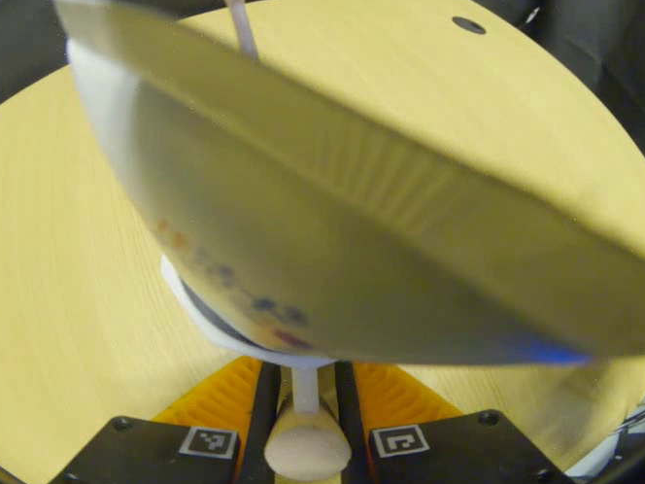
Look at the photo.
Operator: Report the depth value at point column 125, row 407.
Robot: 0.146 metres.
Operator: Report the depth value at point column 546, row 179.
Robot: 0.215 metres.
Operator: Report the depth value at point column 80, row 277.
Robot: 0.167 metres.
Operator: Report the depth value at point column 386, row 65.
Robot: 0.236 metres.
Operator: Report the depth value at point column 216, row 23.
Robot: 0.249 metres.
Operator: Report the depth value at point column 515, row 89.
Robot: 0.248 metres.
